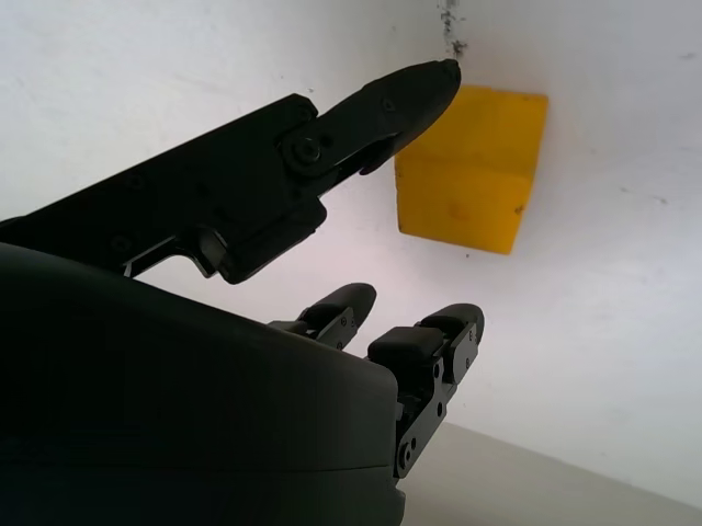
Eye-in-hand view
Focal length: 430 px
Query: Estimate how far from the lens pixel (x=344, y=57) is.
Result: Pixel (x=344, y=57) appears at a camera distance of 18.5 centimeters.
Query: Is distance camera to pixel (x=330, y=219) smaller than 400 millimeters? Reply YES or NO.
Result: YES
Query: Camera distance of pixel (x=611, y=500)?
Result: The distance from the camera to pixel (x=611, y=500) is 57.1 centimeters.
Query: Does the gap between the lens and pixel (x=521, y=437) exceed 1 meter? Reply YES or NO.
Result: NO
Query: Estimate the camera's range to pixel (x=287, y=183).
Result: In this image, the depth of pixel (x=287, y=183) is roughly 8.9 centimeters.
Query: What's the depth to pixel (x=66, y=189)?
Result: Measured from the camera, pixel (x=66, y=189) is 40.2 centimeters away.
